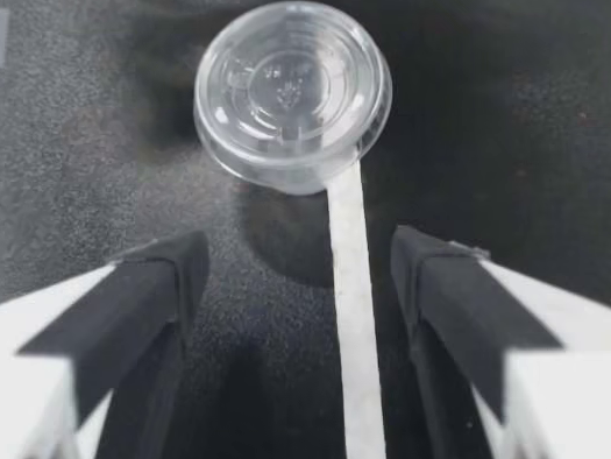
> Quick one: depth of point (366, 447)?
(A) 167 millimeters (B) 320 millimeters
A
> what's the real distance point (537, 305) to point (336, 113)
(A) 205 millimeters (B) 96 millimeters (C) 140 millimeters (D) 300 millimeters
B
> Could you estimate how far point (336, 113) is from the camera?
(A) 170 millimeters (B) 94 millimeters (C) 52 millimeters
A
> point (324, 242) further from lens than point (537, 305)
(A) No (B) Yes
B
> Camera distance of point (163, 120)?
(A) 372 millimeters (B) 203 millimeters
B
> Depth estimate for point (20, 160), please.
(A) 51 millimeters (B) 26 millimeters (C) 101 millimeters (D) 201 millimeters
D
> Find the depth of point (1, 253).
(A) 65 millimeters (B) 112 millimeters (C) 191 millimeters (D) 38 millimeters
C
